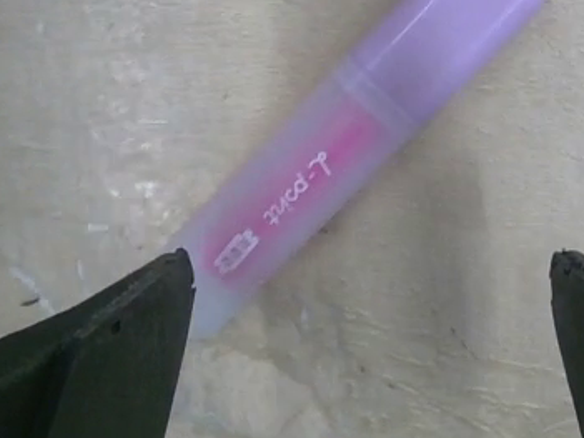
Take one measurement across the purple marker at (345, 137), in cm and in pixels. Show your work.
Real size ~ 2.2 cm
Endpoints: (308, 100), (377, 169)
Size in the image = sqrt((377 - 308)**2 + (169 - 100)**2) = 98 px
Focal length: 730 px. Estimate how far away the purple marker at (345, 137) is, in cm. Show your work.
Distance from the camera = focal length * real size / size in the image = 730 * 2.2 / 98 = 16.4 cm
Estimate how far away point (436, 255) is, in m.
0.184
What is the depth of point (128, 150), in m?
0.177
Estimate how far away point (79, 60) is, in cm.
17.2
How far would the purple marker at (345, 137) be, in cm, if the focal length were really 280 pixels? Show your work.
Distance from the camera = focal length * real size / size in the image = 280 * 2.2 / 98 = 6.3 cm
